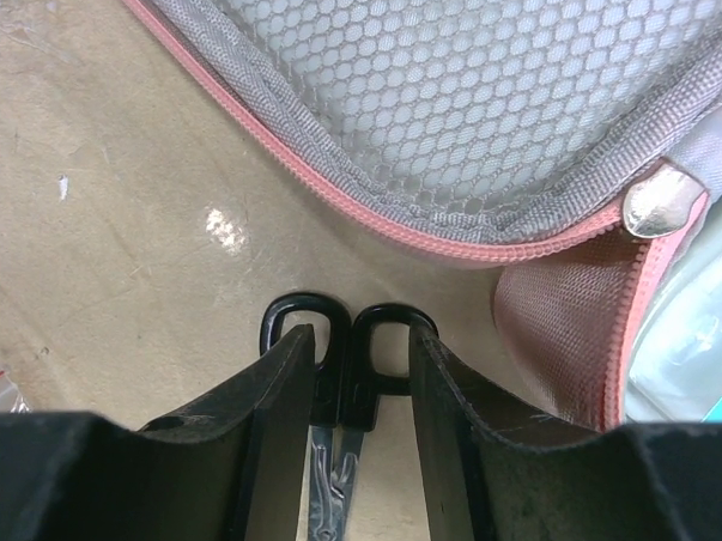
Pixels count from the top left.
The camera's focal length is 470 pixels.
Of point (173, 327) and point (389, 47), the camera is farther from point (173, 327).
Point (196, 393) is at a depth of 173 mm.
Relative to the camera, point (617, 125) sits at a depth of 85 mm.
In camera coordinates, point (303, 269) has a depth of 165 mm.
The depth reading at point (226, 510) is 60 mm.
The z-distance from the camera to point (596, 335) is 88 mm.
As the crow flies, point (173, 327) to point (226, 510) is 121 mm.
